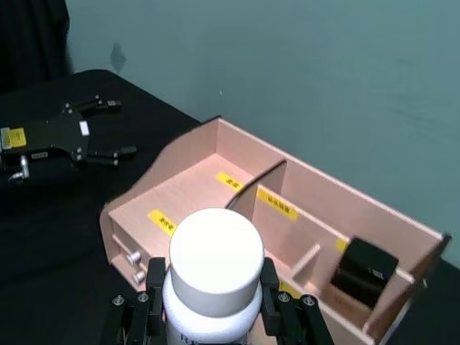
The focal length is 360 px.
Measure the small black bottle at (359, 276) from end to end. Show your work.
Physical size ~ 4.6 cm
Edge pixels: (349, 296), (376, 247)
Apparent size = sqrt((376 - 349)**2 + (296 - 247)**2) = 56 px
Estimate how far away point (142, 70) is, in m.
0.801
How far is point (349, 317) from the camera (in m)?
0.299
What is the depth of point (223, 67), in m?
0.617
